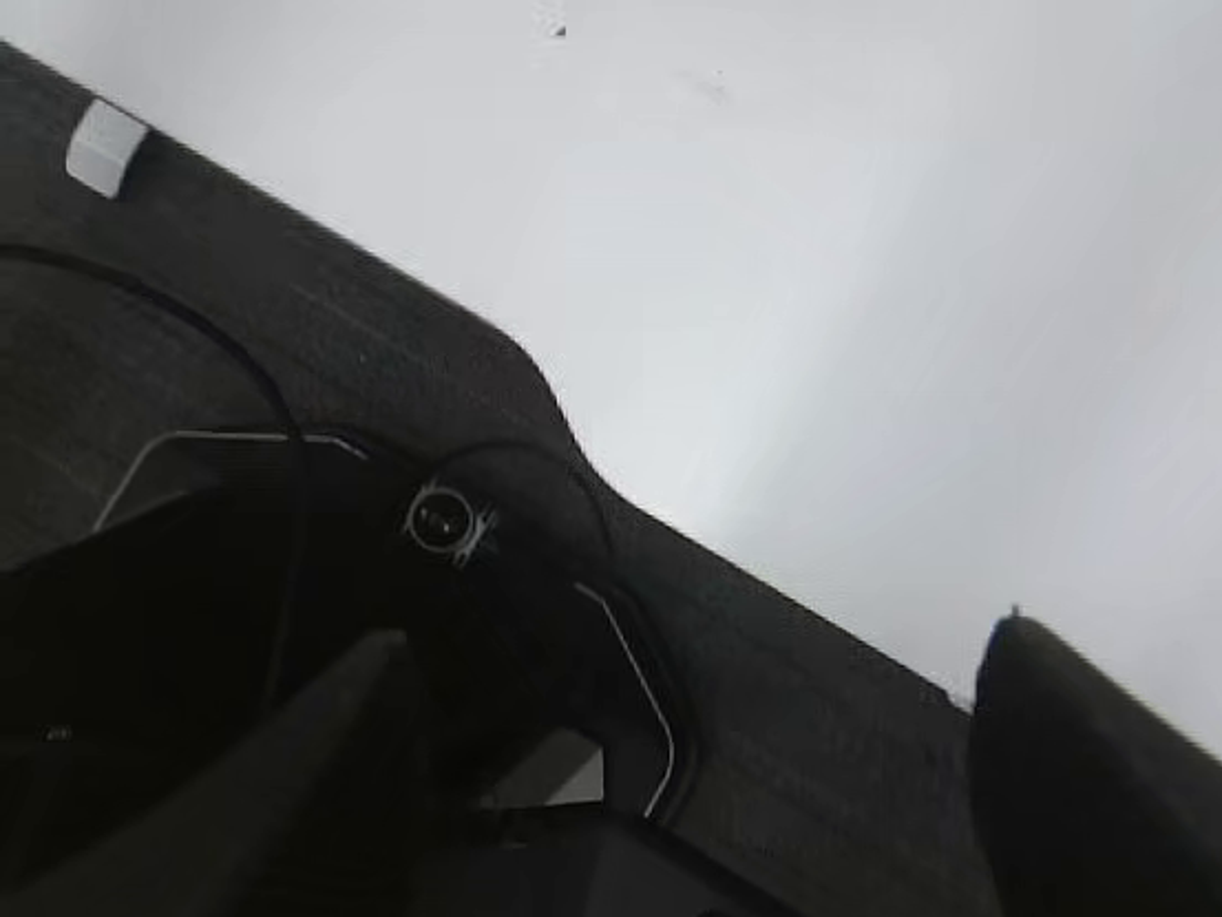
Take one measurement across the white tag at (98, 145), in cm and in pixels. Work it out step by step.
True size ≈ 6.1 cm
Opposite edges: (72, 132), (131, 162)
Size in the image = √((131 − 72)² + (162 − 132)²) = 66 px
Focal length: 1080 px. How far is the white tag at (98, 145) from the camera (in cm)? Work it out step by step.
Distance from the camera = focal length × true size / size in the image = 1080 × 6.1 / 66 = 99.8 cm
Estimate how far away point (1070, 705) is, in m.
0.10
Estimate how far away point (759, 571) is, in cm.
29.9
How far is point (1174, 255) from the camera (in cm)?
30.4
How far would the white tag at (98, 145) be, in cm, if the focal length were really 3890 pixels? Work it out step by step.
Distance from the camera = focal length × true size / size in the image = 3890 × 6.1 / 66 = 359.5 cm
